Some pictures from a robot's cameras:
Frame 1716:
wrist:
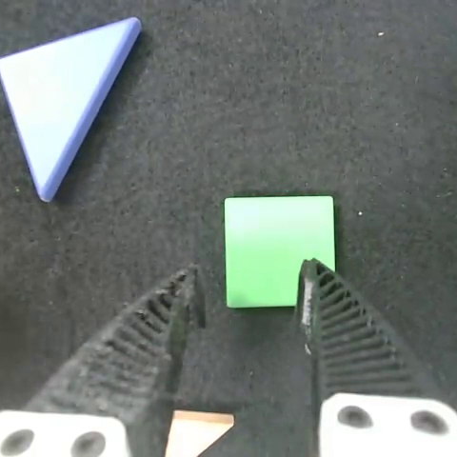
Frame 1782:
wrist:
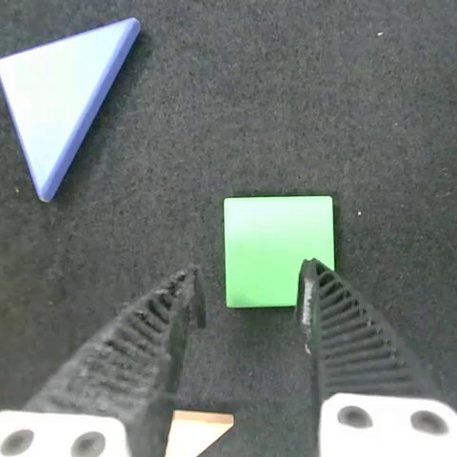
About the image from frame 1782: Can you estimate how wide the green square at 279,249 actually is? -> Around 3.6 cm across.
